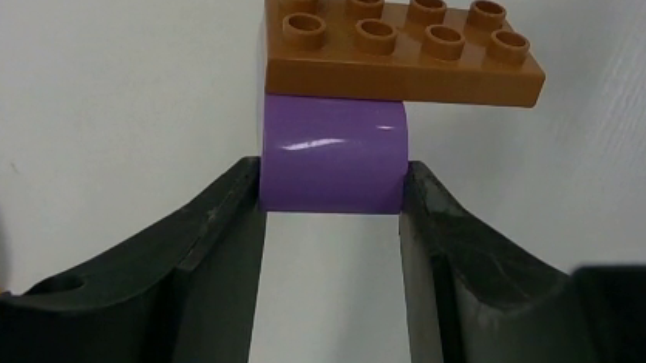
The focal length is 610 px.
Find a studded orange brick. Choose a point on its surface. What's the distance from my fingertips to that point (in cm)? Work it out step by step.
Where the fingertips would meet: pixel (328, 164), depth ≈ 14.9 cm
Studded orange brick: pixel (359, 45), depth ≈ 12.8 cm
Forward = object depth − fingertip depth = 12.8 − 14.9 = -2.1 cm
Right of the fingertips ≈ 0.7 cm
Down from the fingertips ≈ -2.7 cm
Distance = √(forward² + right² + down²) = √((-2.1)² + 0.7² + (-2.7)²) = 3.5 cm
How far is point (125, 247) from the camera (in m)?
0.09
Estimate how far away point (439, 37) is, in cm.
13.7
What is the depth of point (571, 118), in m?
0.29
